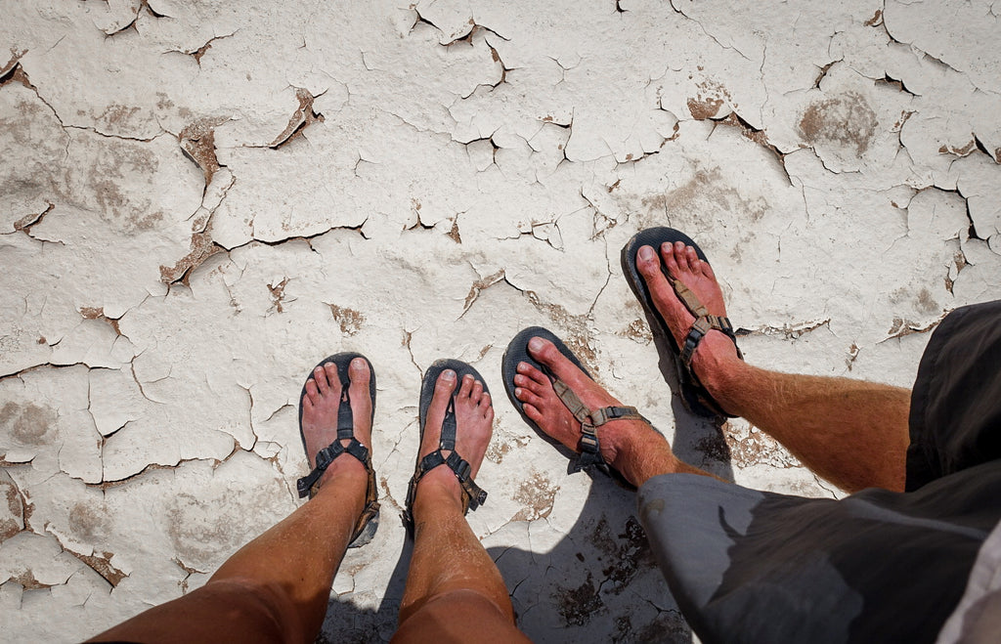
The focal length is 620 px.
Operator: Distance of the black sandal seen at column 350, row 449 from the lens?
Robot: about 0.804 m
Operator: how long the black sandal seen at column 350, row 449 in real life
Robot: about 0.250 m
